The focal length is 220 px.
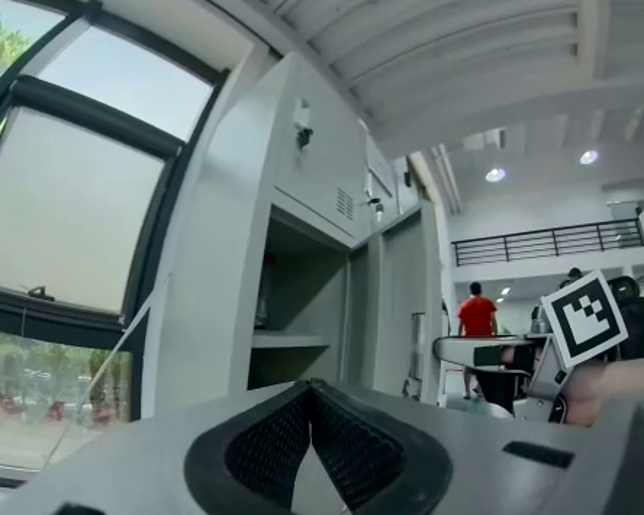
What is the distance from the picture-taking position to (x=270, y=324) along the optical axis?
631 mm

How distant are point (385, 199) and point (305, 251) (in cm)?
34.1

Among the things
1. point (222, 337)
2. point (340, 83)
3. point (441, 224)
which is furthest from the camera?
point (441, 224)

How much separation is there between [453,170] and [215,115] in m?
6.199

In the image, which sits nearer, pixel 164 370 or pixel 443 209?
pixel 164 370

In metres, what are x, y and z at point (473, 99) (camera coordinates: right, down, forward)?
(1.156, -1.194, 1.310)

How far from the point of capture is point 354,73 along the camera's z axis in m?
1.385

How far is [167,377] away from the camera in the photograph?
38.6cm

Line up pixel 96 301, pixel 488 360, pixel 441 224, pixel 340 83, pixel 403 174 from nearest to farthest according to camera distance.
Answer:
pixel 488 360 → pixel 96 301 → pixel 340 83 → pixel 403 174 → pixel 441 224

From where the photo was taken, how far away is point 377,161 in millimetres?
736

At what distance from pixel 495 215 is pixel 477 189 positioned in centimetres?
93.5

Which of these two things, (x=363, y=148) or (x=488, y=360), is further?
(x=363, y=148)

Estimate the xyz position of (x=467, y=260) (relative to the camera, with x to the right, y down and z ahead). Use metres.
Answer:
(4.314, 0.037, 5.963)

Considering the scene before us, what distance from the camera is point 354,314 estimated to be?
18.54 inches

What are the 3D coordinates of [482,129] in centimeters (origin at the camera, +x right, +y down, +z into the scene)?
(124.3, -98.8, 139.3)

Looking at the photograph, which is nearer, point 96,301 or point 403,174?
point 96,301

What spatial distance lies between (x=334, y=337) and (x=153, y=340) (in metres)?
0.580

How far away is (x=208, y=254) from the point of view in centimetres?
37.4

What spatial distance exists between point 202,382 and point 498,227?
23.535 feet

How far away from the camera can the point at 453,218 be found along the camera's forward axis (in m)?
6.288

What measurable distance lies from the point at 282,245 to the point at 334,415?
0.505 m

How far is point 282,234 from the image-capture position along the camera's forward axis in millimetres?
462

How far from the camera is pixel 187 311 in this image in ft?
1.233
